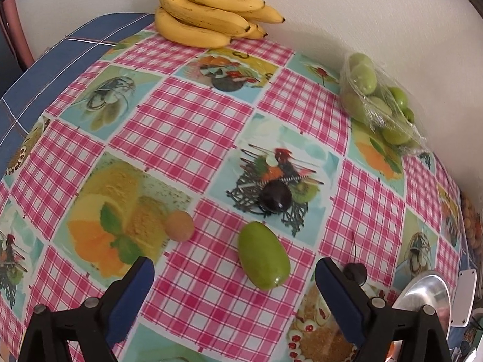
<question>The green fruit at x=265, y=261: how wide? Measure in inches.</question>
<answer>About 1.4 in.</answer>
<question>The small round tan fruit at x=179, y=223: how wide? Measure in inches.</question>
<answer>About 1.0 in.</answer>
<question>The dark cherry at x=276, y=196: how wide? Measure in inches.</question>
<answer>About 1.2 in.</answer>
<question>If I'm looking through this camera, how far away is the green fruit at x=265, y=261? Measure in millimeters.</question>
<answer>About 148 mm.</answer>
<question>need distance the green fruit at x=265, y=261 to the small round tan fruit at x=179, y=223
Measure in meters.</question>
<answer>About 0.073 m.</answer>
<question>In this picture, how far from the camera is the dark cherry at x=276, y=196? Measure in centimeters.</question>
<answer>About 17.7 cm.</answer>
